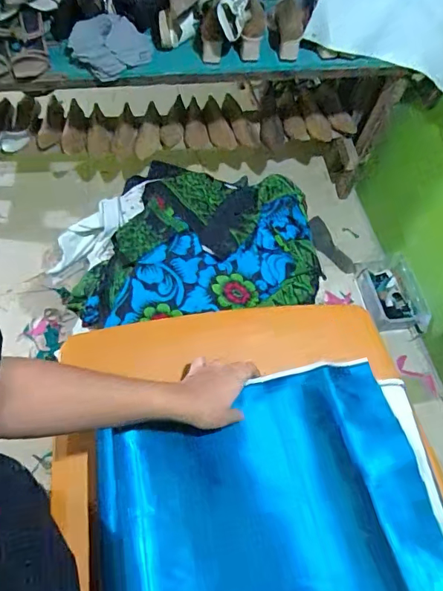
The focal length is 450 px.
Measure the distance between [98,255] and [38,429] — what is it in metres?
0.58

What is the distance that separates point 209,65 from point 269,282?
25.68 inches

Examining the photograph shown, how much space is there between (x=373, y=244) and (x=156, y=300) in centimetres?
109.5

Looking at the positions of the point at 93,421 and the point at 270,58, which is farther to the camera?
the point at 270,58

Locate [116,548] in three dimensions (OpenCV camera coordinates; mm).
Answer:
(-105, 247, 466)

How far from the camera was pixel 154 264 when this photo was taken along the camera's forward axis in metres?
0.79

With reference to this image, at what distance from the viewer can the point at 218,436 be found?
0.57 meters

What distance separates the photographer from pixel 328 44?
3.731ft

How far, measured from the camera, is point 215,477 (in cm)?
54.4

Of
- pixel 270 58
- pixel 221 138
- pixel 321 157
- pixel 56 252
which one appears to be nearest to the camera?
pixel 56 252

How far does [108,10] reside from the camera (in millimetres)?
1034

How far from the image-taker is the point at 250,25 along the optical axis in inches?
41.07

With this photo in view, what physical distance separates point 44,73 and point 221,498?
3.247ft

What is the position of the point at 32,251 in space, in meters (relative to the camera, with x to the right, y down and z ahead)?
(-0.621, -0.145, 1.437)

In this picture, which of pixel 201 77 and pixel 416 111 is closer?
pixel 201 77

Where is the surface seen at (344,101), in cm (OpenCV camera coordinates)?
(43.7, -69.3, 157.9)

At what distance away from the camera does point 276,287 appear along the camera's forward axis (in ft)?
2.71

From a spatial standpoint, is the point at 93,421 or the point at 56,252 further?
the point at 56,252

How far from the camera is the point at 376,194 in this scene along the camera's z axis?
5.184 feet

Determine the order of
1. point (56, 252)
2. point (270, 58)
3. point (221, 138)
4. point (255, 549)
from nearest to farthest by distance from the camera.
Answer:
point (255, 549)
point (56, 252)
point (270, 58)
point (221, 138)

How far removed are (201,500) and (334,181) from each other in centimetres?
150.8

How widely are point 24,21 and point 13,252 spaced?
71.6cm

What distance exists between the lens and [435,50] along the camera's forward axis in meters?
1.04
